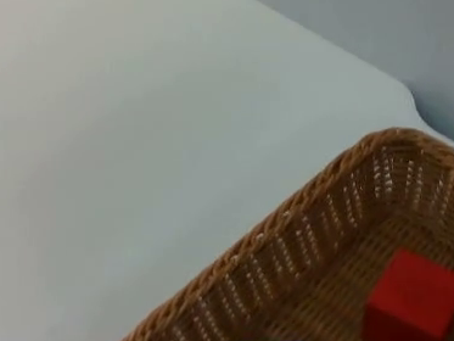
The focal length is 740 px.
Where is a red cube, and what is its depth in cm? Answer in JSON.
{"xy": [415, 297], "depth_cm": 46.3}
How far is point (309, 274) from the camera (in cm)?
53.3
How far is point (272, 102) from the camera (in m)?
0.654
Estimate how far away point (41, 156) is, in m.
0.629
